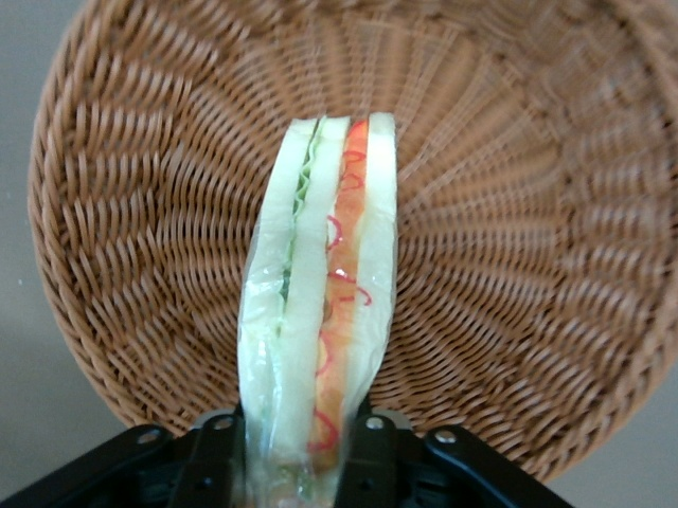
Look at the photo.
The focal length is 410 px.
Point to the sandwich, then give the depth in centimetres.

(318,318), 13.1 centimeters

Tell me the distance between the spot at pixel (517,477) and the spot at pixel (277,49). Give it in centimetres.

19.9

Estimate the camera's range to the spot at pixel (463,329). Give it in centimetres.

23.0

